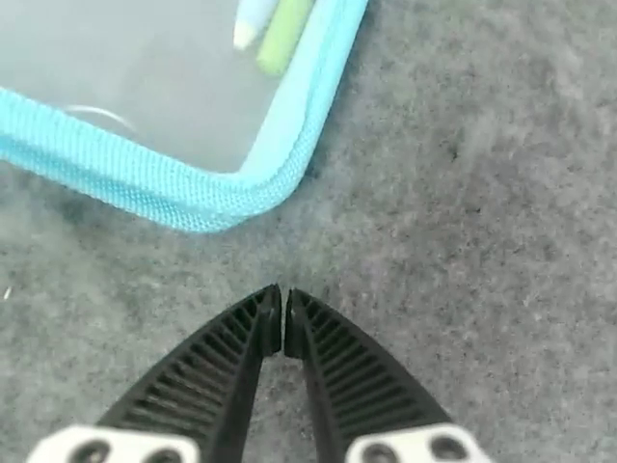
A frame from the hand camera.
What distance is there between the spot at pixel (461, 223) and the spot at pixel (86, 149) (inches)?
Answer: Around 4.6 inches.
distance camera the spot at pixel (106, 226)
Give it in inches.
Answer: I'd say 5.1 inches.
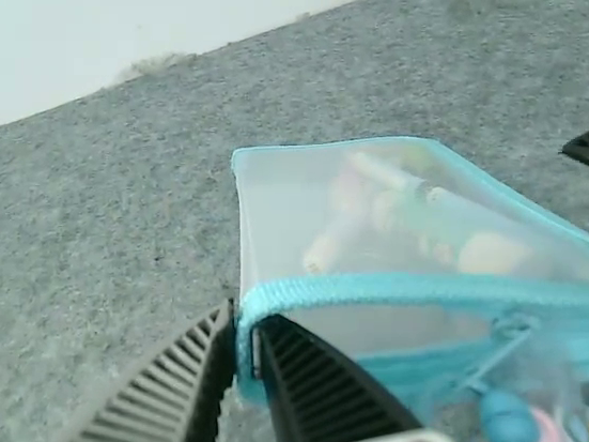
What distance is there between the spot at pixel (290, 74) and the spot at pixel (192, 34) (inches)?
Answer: Around 3.7 inches.
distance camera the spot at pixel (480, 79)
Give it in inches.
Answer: I'd say 11.8 inches.
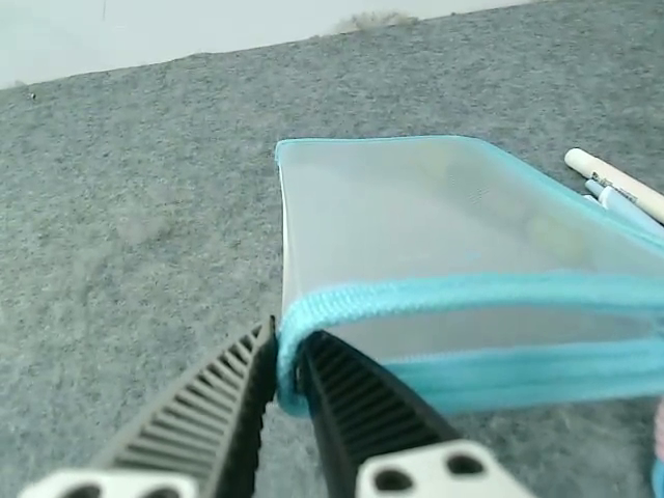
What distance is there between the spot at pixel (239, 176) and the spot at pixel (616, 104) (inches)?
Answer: Around 8.8 inches.
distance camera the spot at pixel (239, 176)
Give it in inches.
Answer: I'd say 11.0 inches.
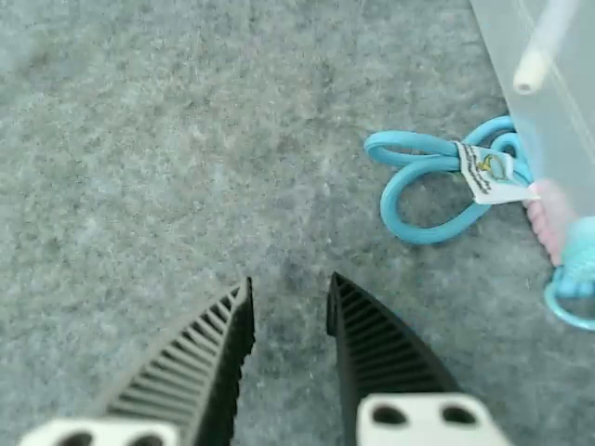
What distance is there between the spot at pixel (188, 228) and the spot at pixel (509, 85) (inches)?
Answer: Around 5.3 inches.
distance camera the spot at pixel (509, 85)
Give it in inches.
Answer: I'd say 6.2 inches.
